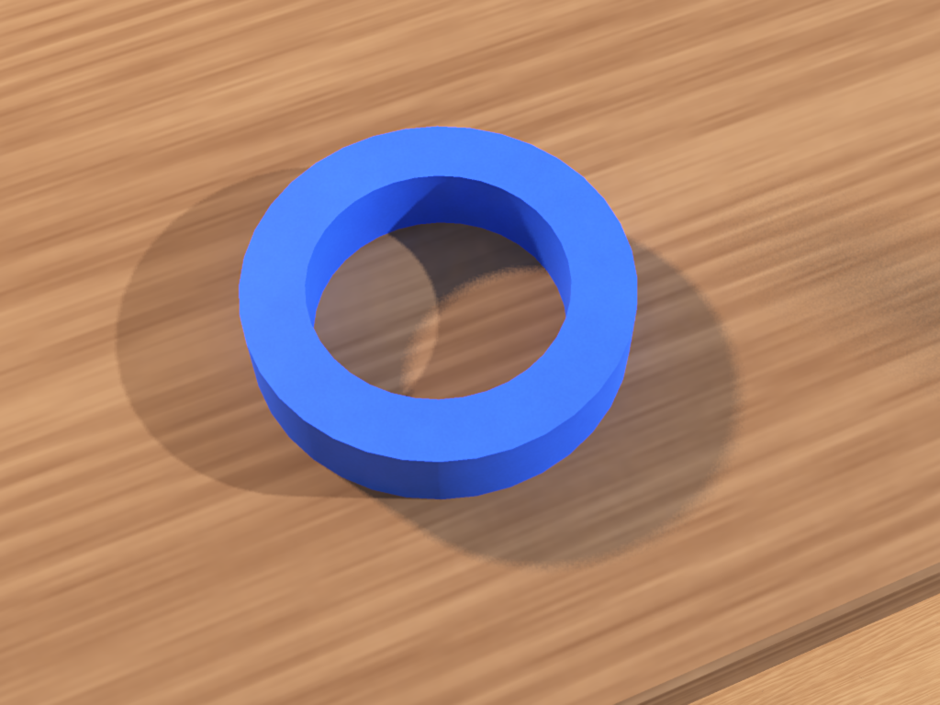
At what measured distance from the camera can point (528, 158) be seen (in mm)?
430

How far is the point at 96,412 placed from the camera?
41.5cm

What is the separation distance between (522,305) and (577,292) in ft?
0.099

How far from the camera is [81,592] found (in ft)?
1.270

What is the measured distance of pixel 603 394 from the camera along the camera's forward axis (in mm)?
397

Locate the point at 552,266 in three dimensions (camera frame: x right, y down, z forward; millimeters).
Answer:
(25, -26, 432)

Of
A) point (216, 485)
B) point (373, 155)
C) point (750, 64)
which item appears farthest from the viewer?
point (750, 64)

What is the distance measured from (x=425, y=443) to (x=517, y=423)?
0.083 ft

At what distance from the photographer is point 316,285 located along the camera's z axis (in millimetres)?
426

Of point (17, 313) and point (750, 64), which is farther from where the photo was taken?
point (750, 64)

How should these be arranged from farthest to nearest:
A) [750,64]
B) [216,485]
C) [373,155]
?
1. [750,64]
2. [373,155]
3. [216,485]

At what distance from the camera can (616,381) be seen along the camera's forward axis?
0.405 m

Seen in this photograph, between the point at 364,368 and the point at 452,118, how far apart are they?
0.319ft

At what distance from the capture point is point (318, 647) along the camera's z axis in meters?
0.379

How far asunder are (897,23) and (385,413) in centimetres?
23.5

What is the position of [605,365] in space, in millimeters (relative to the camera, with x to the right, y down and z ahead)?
(37, 4, 394)

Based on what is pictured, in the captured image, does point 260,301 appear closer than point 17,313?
Yes

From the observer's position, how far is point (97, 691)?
373mm

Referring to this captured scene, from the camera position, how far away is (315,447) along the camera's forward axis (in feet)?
1.305

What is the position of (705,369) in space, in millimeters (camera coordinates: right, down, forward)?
(69, 5, 421)

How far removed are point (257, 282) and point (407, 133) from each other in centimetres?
6.8

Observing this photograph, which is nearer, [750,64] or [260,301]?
[260,301]

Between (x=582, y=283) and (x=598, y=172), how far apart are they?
2.49 inches
